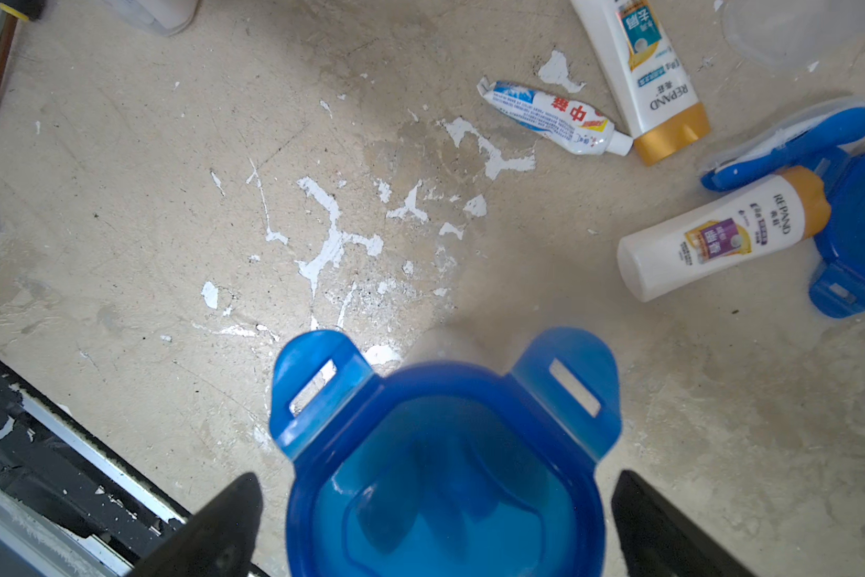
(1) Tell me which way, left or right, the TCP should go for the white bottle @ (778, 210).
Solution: Right.
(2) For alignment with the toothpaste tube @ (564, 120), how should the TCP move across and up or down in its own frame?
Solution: Right: 79 millimetres / up: 78 millimetres.
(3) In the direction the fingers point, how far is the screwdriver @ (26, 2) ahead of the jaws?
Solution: 226 millimetres.
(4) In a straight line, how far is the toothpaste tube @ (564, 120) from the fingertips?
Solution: 211 millimetres.
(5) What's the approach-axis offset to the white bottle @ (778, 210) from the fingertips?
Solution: 145 millimetres.
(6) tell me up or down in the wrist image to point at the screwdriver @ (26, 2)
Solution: Up.
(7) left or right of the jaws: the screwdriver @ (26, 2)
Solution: Left.
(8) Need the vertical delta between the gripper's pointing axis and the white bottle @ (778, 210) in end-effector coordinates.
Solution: Up: 35 millimetres.
